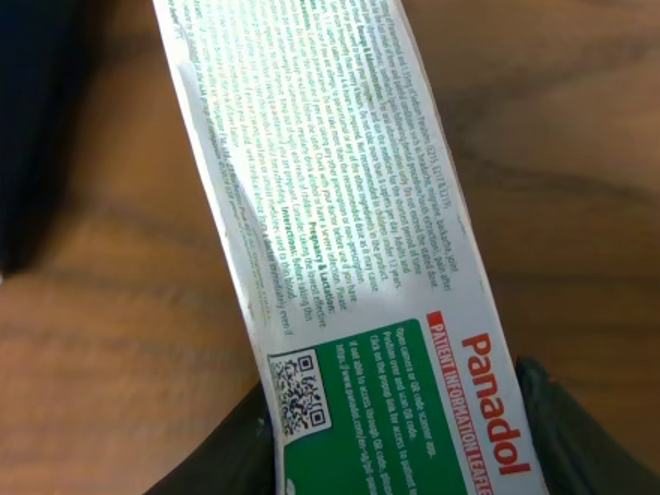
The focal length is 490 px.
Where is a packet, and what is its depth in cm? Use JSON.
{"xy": [395, 402], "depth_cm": 7.3}
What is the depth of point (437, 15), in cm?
13.1
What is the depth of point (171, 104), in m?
0.12
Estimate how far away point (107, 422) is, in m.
0.10
